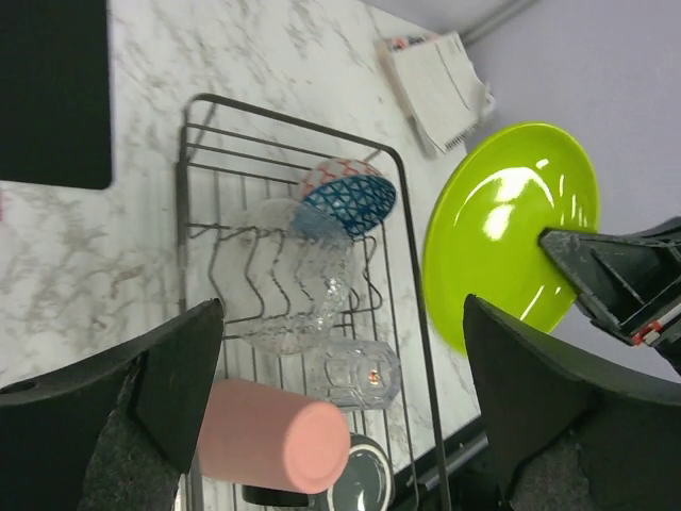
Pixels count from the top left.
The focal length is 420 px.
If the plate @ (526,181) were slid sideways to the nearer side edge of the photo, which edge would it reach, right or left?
Right
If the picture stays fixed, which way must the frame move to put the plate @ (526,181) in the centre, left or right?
Right
